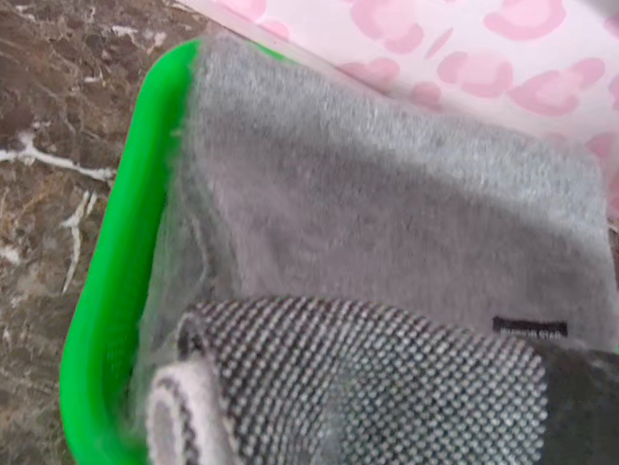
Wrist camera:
<question>the spot at (550, 393) or the spot at (503, 114) nearer to camera
(1) the spot at (550, 393)
(2) the spot at (503, 114)</question>
<answer>(1)</answer>
<question>Could you check if the spot at (136, 230) is closer to the camera than 40 centimetres?
(1) Yes
(2) No</question>
<answer>(1)</answer>
<question>Estimate the distance from the camera to the spot at (38, 48).
(1) 70.5 centimetres
(2) 18.0 centimetres
(3) 35.7 centimetres</question>
<answer>(3)</answer>
<question>In this picture, how far from the camera is the spot at (614, 9)?
(1) 72.6 centimetres
(2) 121.4 centimetres
(3) 43.5 centimetres
(4) 202.8 centimetres</question>
<answer>(3)</answer>
<question>what depth is the spot at (331, 215) at
(1) 17.4 centimetres
(2) 27.7 centimetres</question>
<answer>(2)</answer>
